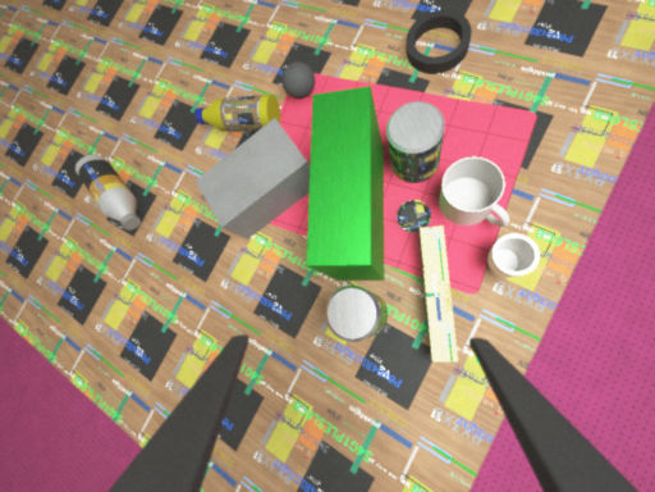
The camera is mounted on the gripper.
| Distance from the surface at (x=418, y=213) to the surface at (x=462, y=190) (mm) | 72 |
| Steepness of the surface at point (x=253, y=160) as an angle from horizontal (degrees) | 0 |
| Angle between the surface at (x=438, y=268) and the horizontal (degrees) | 0 |
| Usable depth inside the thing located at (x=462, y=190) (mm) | 67 |
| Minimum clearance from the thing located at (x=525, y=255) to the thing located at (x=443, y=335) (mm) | 54 |
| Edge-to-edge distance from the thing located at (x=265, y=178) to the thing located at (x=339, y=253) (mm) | 29 |
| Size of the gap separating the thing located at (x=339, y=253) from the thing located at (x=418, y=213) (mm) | 19 |
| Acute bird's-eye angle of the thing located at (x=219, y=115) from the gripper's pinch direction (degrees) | 6 |
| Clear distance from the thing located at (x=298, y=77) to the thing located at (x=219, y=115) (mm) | 20 |
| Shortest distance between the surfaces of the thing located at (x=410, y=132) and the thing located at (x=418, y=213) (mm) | 28 |
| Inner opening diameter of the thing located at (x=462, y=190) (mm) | 73 |
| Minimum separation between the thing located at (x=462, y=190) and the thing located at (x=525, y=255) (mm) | 17 |
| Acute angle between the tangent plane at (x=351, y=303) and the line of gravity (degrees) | 90 |
